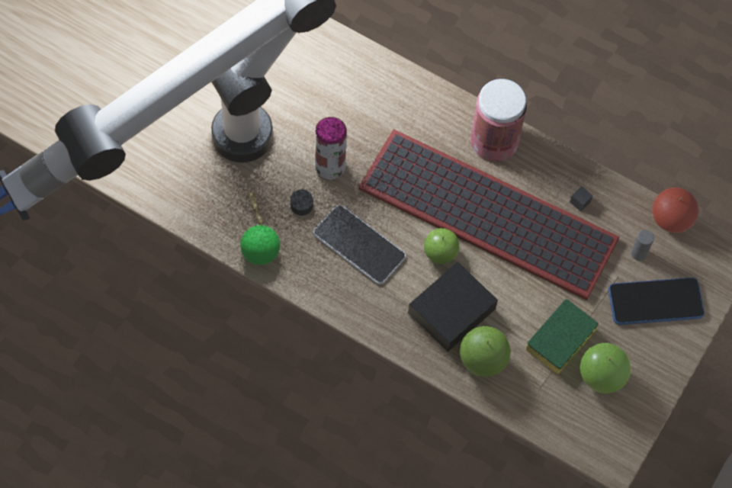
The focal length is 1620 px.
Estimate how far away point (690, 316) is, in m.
2.699
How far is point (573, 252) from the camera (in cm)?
273.4
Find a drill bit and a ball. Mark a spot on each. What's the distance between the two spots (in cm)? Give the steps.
Drill bit: at (255, 207), depth ≈ 276.2 cm
Ball: at (260, 245), depth ≈ 267.3 cm
Gap in the image plane ≈ 6.7 cm
Depth gap = 276.2 − 267.3 = 8.9 cm
Total distance = √(gap in the image plane² + depth gap²) = √(6.7² + 8.9²) = 11.1 cm
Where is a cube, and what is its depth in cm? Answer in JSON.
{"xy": [581, 198], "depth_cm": 276.9}
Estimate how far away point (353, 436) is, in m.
3.570
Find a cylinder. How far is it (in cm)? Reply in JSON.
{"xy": [642, 245], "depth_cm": 269.6}
